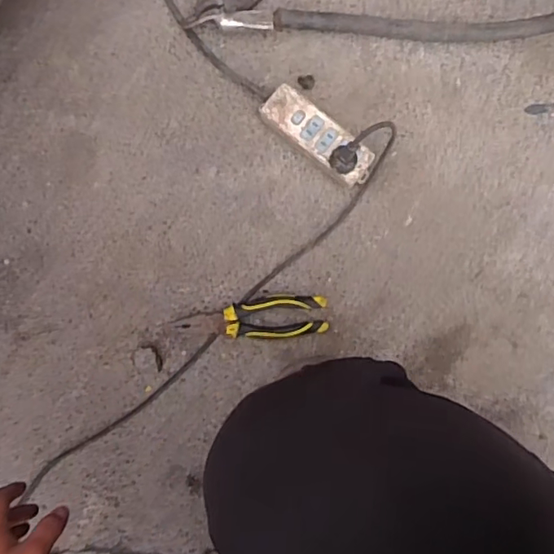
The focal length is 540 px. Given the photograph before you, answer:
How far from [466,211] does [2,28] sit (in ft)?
2.165

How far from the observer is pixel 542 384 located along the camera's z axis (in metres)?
0.729

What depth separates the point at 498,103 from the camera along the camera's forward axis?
73.1cm

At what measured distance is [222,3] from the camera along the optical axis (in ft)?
2.311

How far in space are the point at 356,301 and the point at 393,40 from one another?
1.153 ft

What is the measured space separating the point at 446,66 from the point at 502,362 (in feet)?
1.322

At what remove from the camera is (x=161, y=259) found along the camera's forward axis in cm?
72.6

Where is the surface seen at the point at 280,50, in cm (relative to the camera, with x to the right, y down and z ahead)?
(0.5, -30.4, 73.1)

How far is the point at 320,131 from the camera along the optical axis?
695mm

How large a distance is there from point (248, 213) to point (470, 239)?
0.298 metres

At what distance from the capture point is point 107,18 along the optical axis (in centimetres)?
72.9

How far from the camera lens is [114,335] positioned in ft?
2.367

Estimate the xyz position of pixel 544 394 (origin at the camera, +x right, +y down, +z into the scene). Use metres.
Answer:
(0.358, 0.157, 0.729)

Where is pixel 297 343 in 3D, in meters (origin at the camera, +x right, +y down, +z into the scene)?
(0.028, 0.089, 0.729)

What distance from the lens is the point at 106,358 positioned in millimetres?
719

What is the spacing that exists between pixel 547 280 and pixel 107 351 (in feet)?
1.944

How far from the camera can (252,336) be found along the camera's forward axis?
72.8 cm

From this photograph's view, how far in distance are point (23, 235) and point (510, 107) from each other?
0.670m
